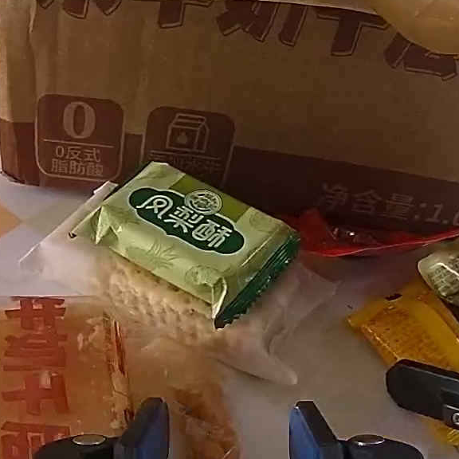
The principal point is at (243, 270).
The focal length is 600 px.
I need the 3D location of the green packet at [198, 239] in the camera's coordinate frame (x right, y down, z forward). What is it in millimeters?
(-9, -12, 205)
